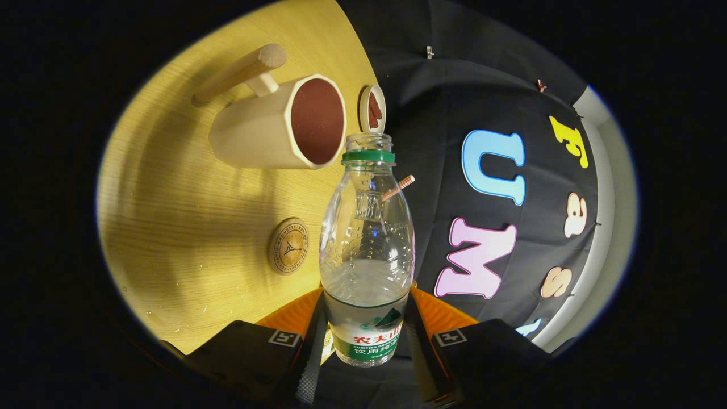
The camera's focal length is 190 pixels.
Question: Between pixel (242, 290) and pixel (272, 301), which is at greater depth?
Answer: pixel (272, 301)

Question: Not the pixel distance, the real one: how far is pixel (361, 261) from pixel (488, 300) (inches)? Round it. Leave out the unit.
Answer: 32

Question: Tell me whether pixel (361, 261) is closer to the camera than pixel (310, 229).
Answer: yes

